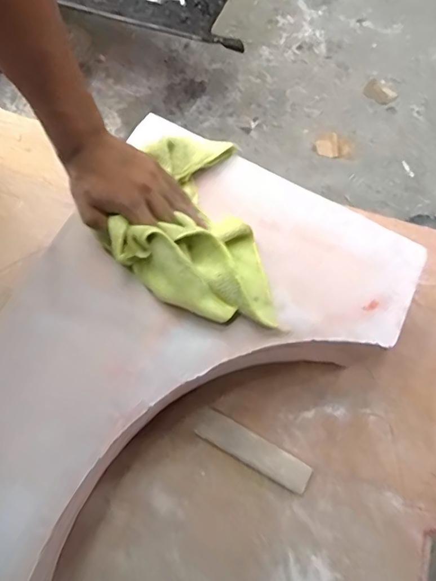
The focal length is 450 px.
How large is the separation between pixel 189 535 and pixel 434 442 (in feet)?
1.11

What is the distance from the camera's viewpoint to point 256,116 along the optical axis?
110.6 centimetres

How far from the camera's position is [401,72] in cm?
119.1

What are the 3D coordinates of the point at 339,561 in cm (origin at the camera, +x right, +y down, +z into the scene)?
(14.7, 32.7, 53.9)

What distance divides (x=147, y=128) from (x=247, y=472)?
458 millimetres

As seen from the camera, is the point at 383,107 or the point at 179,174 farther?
the point at 383,107

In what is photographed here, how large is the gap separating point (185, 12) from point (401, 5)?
756 mm

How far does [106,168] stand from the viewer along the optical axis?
45.2cm

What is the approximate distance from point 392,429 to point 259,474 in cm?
18.8

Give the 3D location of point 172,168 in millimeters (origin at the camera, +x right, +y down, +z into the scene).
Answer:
(-53, -142, 517)

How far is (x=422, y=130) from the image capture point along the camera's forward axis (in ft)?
3.73

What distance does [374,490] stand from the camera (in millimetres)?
568

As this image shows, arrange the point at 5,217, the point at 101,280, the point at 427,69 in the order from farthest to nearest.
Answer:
1. the point at 427,69
2. the point at 5,217
3. the point at 101,280

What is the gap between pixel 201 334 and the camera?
485 millimetres

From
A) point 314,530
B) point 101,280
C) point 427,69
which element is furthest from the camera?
point 427,69

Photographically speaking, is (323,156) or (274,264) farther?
(323,156)

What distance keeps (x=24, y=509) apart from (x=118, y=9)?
0.88 m

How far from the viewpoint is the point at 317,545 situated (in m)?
0.55

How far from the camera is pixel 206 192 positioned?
539mm

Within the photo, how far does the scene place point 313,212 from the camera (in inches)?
21.71

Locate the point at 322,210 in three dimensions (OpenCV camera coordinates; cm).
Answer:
(12.9, -9.9, 55.2)

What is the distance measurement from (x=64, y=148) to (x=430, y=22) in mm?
1265

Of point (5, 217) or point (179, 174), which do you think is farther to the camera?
point (5, 217)
